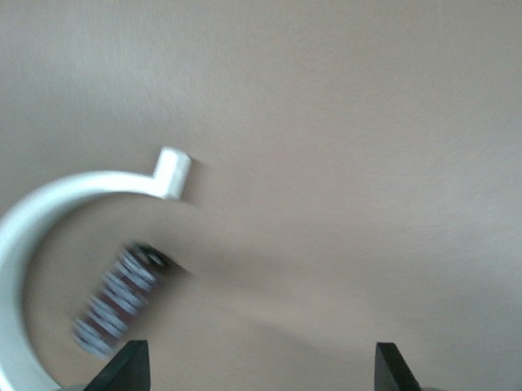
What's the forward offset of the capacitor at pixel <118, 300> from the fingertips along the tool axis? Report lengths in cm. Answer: 5 cm.
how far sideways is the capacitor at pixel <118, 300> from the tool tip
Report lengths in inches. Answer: 3 in to the left.
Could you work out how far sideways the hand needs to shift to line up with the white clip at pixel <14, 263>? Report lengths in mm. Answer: 155 mm to the left.
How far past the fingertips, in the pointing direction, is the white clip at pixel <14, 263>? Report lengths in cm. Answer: 7 cm.
